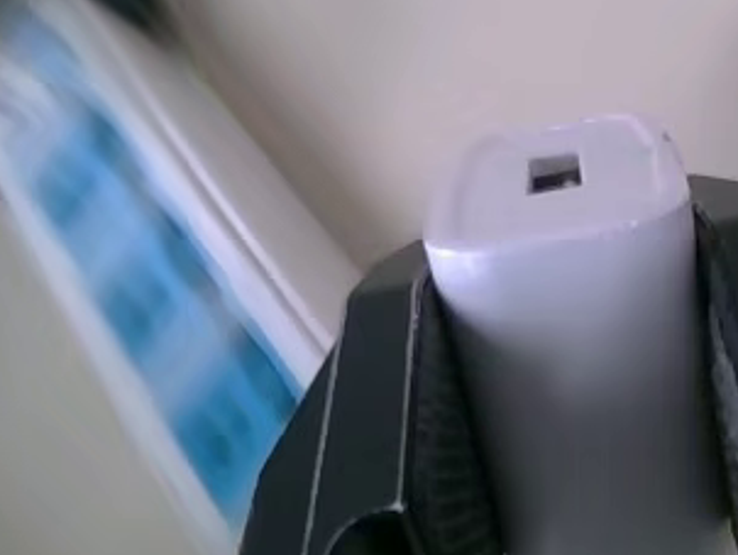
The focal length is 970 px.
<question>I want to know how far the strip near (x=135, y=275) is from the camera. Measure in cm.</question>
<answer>21.5 cm from the camera.</answer>
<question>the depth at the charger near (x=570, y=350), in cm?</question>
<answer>That's 7.5 cm.</answer>
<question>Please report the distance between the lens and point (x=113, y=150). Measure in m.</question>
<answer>Roughly 0.224 m.</answer>
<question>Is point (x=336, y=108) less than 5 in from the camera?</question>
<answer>no</answer>
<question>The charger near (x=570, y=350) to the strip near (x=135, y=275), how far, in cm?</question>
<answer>My estimate is 15.5 cm.</answer>
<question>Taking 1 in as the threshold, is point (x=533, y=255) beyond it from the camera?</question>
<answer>yes</answer>
